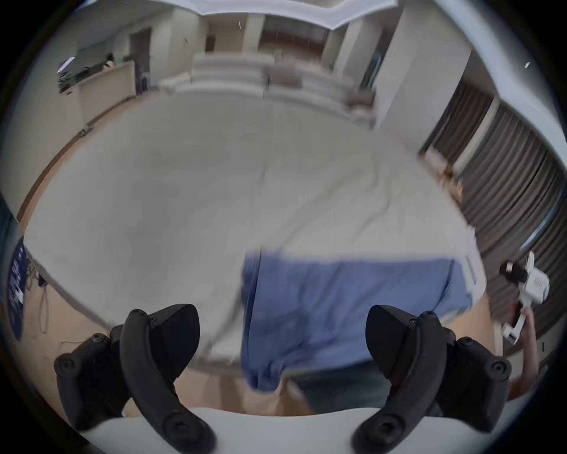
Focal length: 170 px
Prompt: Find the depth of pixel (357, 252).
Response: 30.9 centimetres

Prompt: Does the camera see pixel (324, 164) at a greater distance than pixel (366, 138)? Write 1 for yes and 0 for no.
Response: 0

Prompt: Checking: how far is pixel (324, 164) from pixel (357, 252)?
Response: 28.2 centimetres

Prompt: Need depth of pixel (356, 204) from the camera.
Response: 39.1 centimetres

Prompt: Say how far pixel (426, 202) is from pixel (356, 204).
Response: 50.3 centimetres

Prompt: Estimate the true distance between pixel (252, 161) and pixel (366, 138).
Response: 80.2 centimetres

